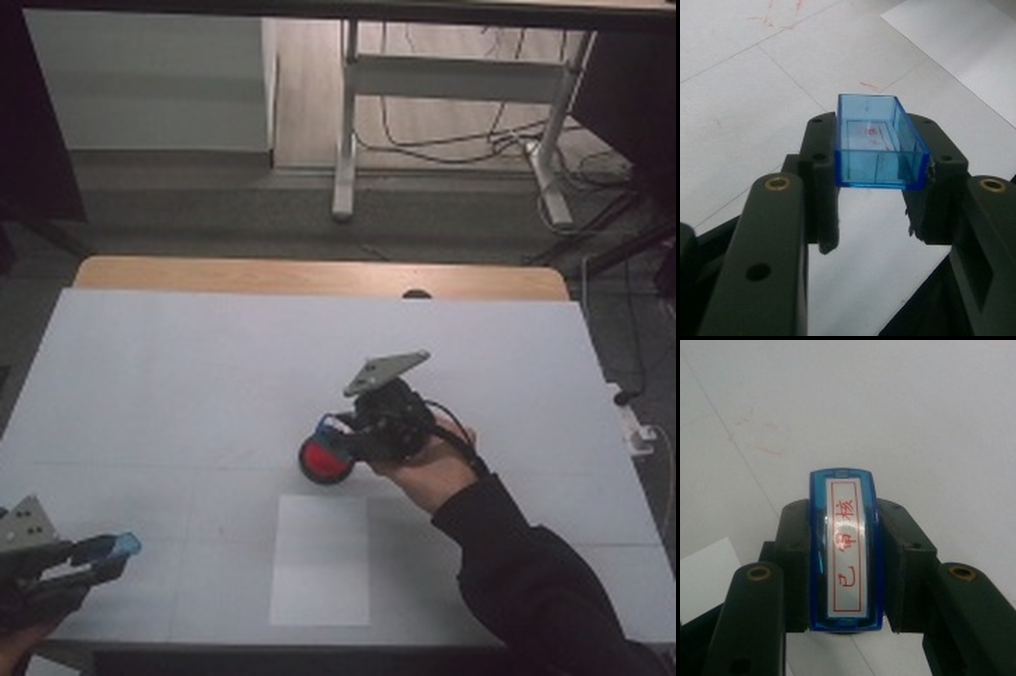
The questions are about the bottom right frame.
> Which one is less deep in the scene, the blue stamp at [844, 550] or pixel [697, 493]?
blue stamp at [844, 550]
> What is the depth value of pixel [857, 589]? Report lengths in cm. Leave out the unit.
7.6
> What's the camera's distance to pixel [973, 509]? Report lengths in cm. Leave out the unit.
20.4
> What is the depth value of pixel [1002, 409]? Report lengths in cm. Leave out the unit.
24.7
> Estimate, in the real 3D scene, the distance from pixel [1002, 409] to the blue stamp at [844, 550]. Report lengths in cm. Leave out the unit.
22.3
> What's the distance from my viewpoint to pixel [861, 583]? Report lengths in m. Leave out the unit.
0.077
